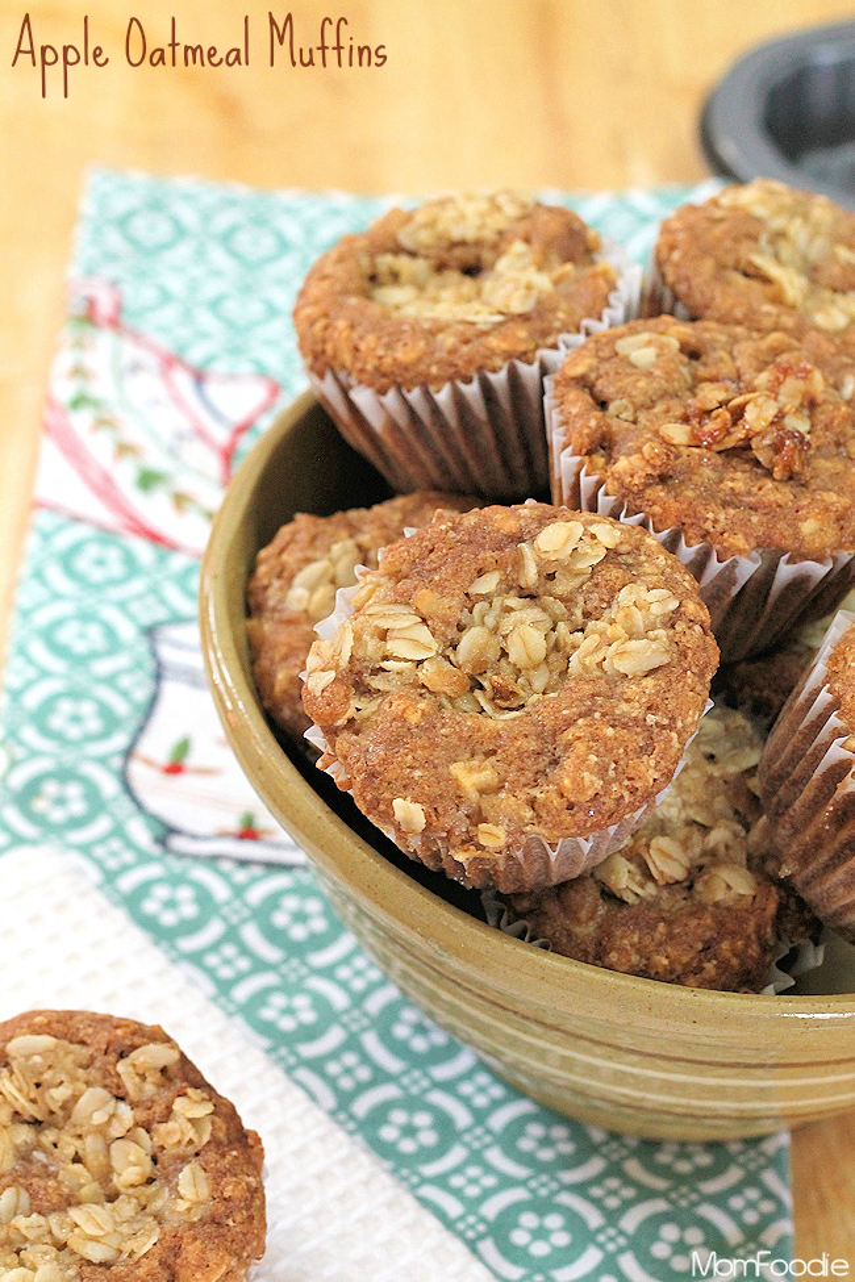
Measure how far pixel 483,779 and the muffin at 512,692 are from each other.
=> 2.0 cm
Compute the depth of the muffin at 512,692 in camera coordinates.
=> 38.0 cm
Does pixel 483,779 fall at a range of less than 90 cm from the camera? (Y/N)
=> Y
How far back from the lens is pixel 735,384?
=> 41.6 cm
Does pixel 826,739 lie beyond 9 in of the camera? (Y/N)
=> Y
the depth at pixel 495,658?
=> 38.4 cm
